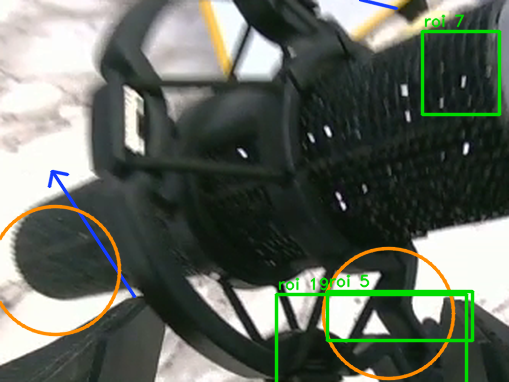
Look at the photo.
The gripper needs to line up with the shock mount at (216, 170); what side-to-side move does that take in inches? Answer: 0.7 inches left.
